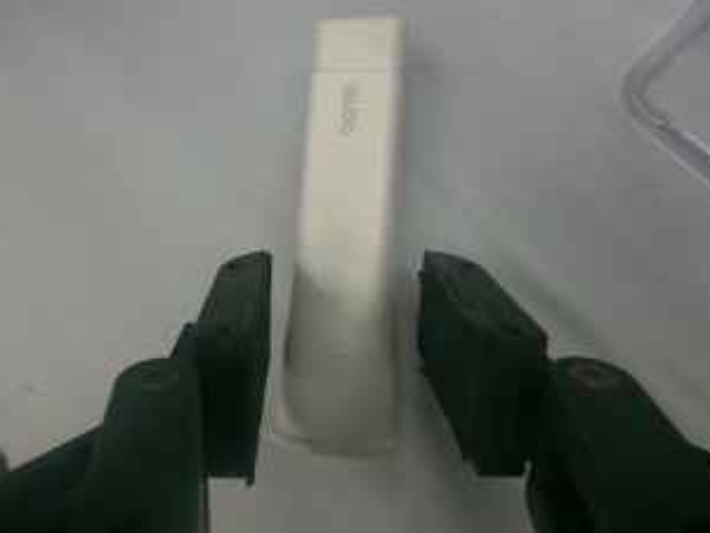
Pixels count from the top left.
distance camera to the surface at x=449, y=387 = 3.3 in
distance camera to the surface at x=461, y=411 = 3.1 in
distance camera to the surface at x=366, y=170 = 3.6 in
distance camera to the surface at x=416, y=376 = 4.6 in
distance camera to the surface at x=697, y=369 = 4.4 in
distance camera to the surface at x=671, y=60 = 4.6 in
